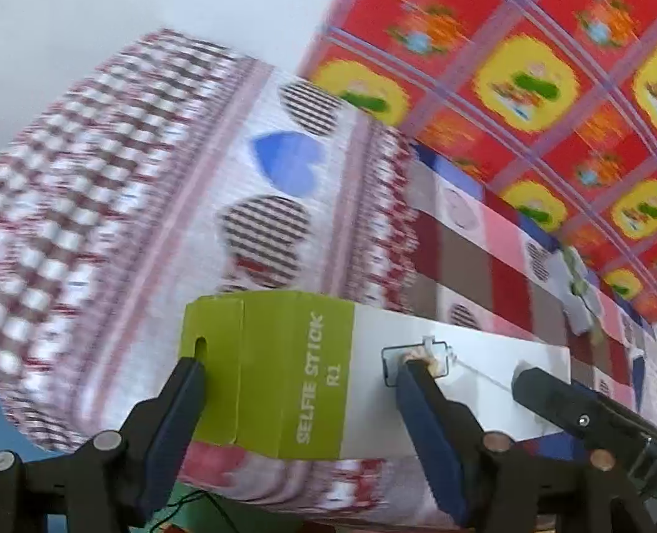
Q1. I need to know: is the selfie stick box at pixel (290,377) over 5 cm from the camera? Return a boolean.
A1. true

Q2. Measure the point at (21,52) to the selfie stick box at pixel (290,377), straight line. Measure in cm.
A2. 66.7 cm

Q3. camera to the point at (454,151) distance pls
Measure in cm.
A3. 45.4 cm

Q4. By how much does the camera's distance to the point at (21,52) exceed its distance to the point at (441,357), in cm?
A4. 25.2 cm

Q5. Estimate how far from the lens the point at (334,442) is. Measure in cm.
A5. 10.3 cm

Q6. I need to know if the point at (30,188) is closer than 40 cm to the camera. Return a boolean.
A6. true

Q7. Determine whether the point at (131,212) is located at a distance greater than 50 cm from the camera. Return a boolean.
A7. false

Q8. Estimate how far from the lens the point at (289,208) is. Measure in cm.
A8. 30.9 cm

